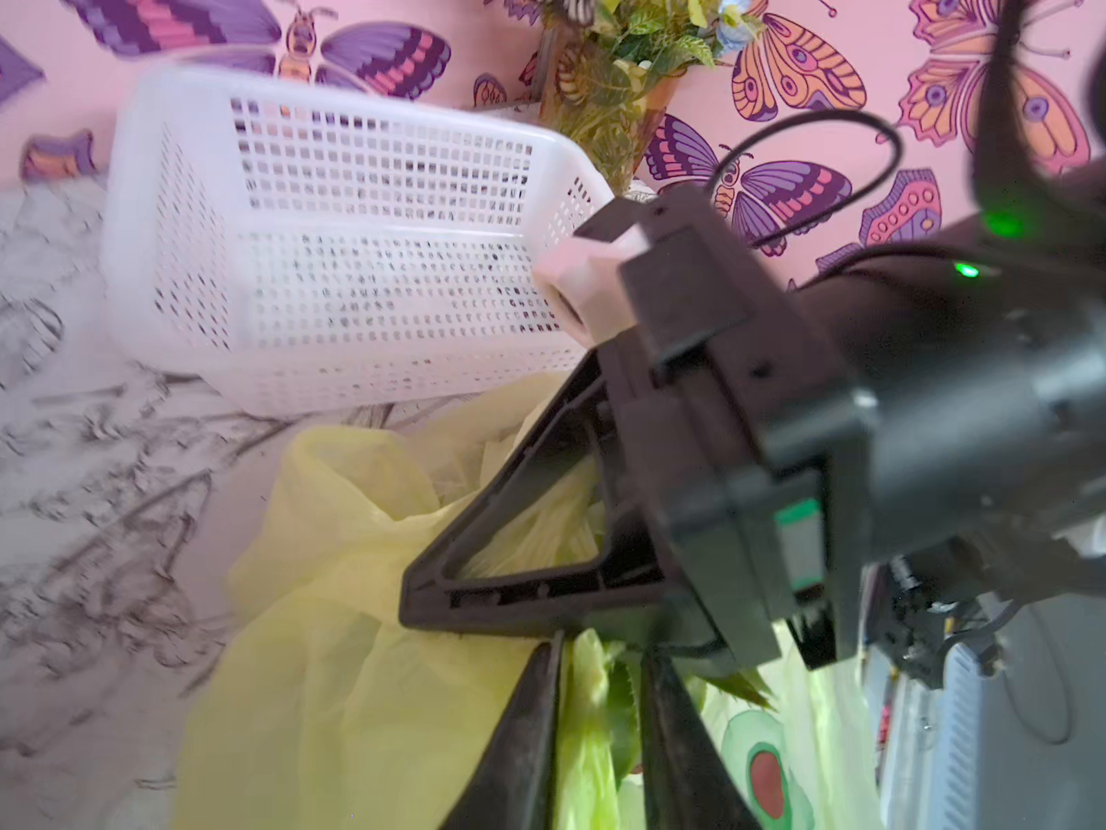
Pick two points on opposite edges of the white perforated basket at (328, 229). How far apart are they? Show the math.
Physical size ≈ 25.3 cm
Edges: (320, 409), (375, 97)
Size in the image = √((375 - 320)² + (409 - 97)²) = 317 px
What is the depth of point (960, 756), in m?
0.384
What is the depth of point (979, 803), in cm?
36.8
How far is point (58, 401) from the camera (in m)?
0.284
